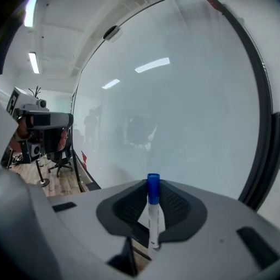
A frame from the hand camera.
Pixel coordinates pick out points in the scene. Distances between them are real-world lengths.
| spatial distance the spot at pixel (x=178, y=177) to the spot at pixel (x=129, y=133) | 13.6 cm |
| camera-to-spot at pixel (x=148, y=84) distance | 14.7 cm |
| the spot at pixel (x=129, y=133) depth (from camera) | 19.1 cm |
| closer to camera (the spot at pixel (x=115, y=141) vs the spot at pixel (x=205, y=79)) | the spot at pixel (x=205, y=79) |
